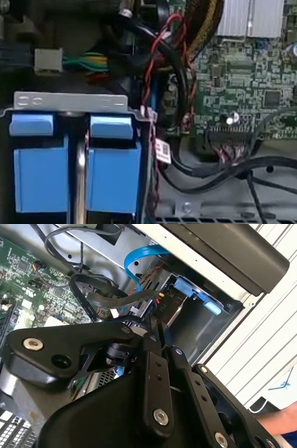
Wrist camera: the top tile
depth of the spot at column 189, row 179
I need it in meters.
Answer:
0.326 m
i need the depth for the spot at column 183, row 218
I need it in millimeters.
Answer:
318 mm
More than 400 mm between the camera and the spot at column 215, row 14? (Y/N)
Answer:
N
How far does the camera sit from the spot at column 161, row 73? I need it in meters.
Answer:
0.261 m
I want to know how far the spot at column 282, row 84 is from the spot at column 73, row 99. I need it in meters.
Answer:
0.201 m
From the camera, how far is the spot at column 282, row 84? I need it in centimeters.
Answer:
32.2 cm
